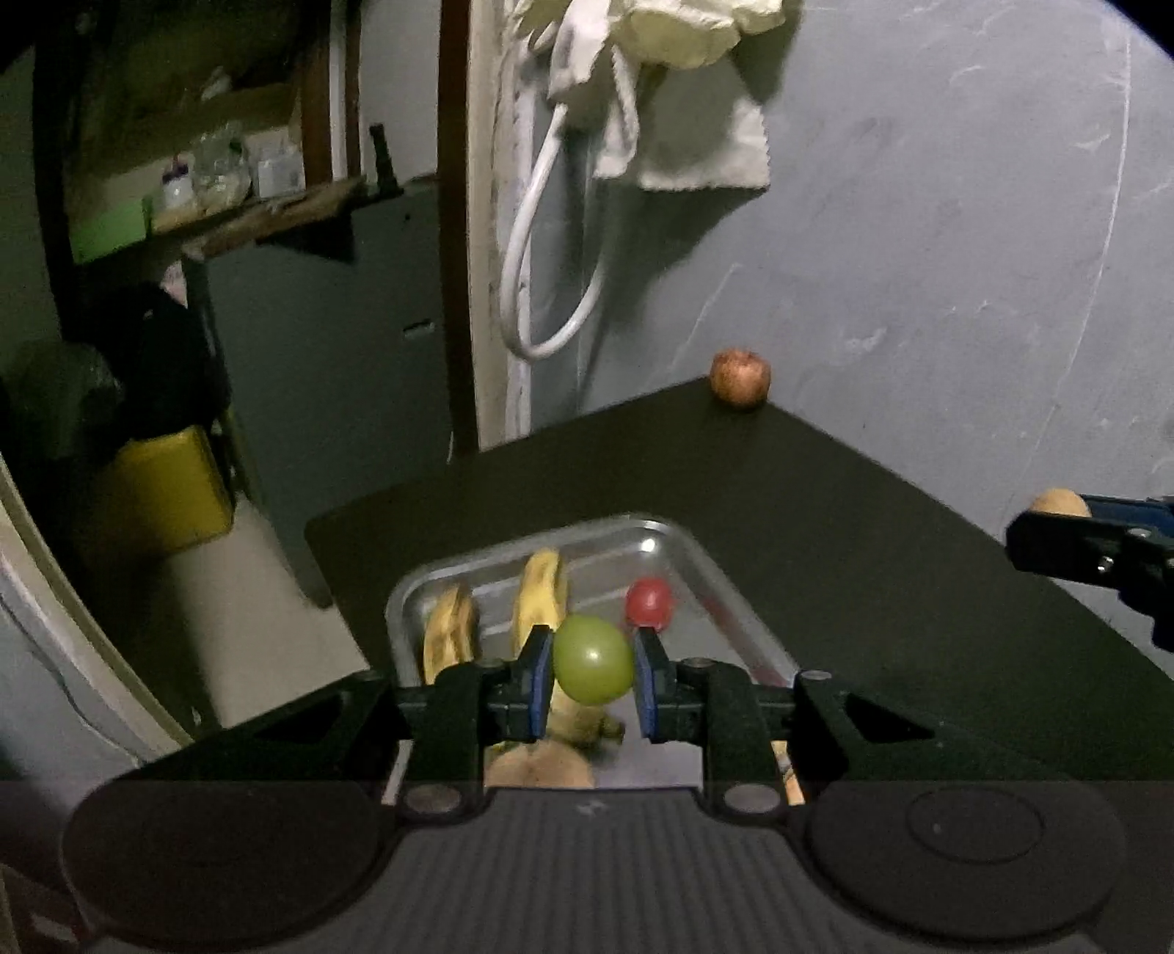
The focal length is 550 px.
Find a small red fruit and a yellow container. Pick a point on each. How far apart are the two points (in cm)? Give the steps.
Small red fruit: at (648, 601), depth ≈ 31.2 cm
Yellow container: at (165, 487), depth ≈ 115.5 cm
Difference across the image ≈ 121.7 cm
Depth difference = 115.5 − 31.2 = 84.3 cm
Straight-line distance = √(difference across the image² + depth difference²) = √(121.7² + 84.3²) = 148.0 cm
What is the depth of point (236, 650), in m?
1.077
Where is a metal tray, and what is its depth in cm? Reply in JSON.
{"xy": [704, 566], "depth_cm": 35.0}
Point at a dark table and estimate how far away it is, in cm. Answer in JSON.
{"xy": [844, 514], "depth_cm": 42.8}
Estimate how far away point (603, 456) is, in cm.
46.8
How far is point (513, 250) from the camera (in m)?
0.505
